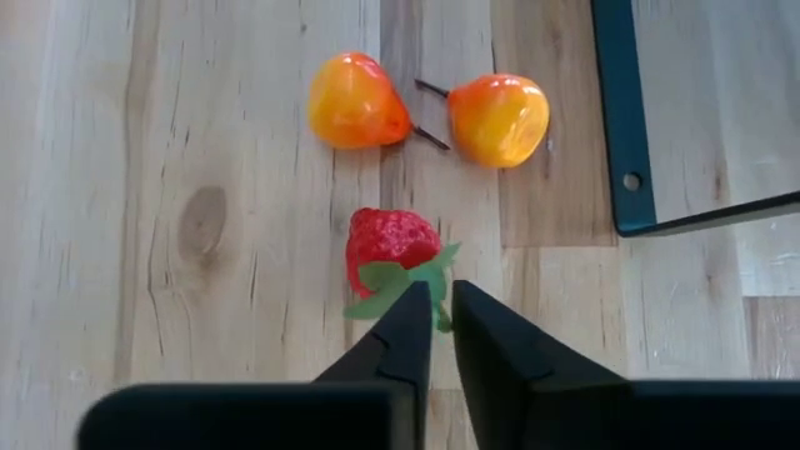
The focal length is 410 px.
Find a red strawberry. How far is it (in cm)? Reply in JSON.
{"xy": [390, 244], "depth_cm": 12.0}
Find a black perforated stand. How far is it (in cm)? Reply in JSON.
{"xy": [700, 100], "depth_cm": 15.6}
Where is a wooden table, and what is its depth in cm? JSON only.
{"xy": [151, 188], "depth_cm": 15.0}
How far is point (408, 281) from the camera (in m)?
0.117
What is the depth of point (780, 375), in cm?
14.2
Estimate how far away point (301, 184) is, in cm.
15.1
